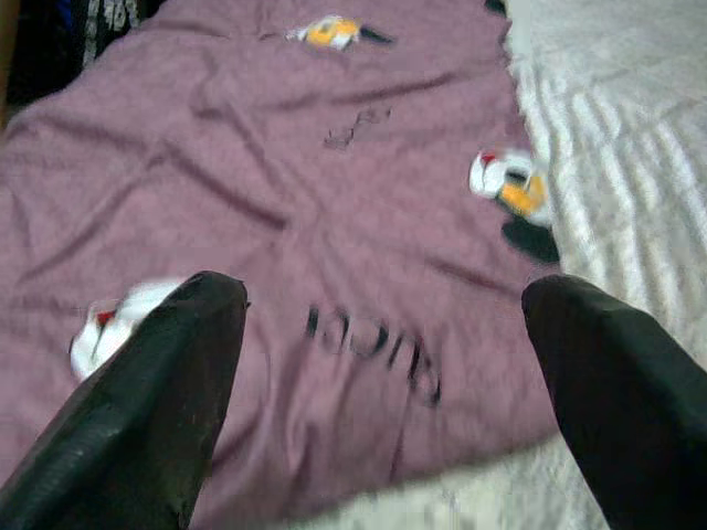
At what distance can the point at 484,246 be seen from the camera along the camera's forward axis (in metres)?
0.333

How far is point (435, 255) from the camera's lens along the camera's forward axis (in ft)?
1.046

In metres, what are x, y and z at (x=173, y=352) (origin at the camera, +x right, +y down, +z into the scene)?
(-0.027, 0.013, 0.066)

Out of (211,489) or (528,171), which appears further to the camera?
(528,171)

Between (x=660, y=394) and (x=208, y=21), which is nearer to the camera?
(x=660, y=394)

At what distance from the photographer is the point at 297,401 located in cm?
19.9

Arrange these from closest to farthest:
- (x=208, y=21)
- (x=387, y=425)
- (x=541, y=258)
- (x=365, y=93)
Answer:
1. (x=387, y=425)
2. (x=541, y=258)
3. (x=365, y=93)
4. (x=208, y=21)

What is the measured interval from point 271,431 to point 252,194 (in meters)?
0.210

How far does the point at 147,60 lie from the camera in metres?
0.498

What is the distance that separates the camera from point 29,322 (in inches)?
10.44

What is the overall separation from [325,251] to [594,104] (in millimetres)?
447

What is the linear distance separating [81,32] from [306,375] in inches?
40.69

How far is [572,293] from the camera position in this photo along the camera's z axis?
85 millimetres

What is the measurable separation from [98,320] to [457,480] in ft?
0.754

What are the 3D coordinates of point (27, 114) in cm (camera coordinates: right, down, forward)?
(-31.5, -13.9, 42.6)

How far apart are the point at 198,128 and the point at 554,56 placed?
498mm

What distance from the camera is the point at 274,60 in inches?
19.88

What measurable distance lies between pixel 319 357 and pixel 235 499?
0.223 feet

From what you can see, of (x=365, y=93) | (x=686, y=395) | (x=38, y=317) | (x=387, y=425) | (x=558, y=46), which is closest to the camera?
(x=686, y=395)

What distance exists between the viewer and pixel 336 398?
0.205m

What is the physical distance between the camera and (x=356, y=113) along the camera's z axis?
1.468ft

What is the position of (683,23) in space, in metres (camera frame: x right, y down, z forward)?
(0.528, -0.385, 0.736)

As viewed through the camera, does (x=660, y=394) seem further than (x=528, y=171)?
No
